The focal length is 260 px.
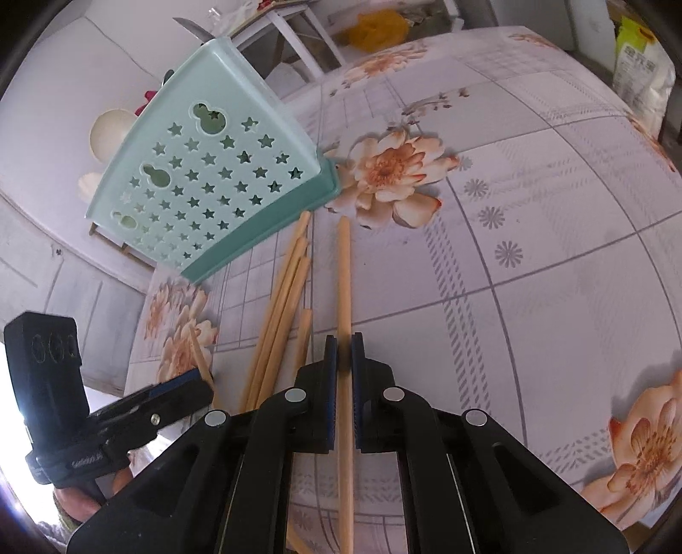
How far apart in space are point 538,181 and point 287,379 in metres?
0.187

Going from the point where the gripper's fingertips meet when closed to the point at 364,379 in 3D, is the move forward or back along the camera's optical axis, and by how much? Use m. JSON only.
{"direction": "back", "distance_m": 0.043}

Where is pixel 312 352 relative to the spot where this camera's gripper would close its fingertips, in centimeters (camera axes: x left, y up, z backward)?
(2.1, -0.3, -1.1)

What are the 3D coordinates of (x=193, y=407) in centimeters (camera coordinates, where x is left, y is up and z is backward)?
(8.8, -7.3, -11.7)

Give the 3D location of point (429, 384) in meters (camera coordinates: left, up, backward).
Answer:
(-0.035, -0.045, -0.104)

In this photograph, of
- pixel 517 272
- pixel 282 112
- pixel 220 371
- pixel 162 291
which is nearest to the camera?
pixel 517 272

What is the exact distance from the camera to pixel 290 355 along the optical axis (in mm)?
146

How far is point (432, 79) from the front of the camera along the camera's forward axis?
0.702 feet

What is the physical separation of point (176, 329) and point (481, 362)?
0.274 metres

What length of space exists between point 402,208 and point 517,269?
0.078 meters

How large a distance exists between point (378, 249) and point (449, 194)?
0.180ft

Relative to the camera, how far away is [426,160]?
6.42 inches

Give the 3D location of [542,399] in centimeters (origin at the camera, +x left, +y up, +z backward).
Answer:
(-7.8, -4.8, -7.6)

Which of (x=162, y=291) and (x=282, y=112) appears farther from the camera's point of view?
(x=162, y=291)

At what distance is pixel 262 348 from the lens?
15.1 cm

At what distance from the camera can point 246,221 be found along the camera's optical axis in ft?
0.634

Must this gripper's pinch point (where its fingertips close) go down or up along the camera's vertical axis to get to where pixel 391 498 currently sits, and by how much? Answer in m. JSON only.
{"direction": "down", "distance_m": 0.059}

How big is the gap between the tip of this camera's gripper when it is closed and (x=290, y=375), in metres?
0.040

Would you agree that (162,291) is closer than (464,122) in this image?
No

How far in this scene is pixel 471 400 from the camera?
9.2cm

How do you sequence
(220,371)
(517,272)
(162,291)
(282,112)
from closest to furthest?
(517,272), (282,112), (220,371), (162,291)

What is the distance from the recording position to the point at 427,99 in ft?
0.654

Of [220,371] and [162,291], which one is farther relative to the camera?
[162,291]

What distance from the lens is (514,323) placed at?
0.096 m

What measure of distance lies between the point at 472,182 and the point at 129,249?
188.3 cm

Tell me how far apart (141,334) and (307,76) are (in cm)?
149.5

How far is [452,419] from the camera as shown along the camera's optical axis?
67 millimetres
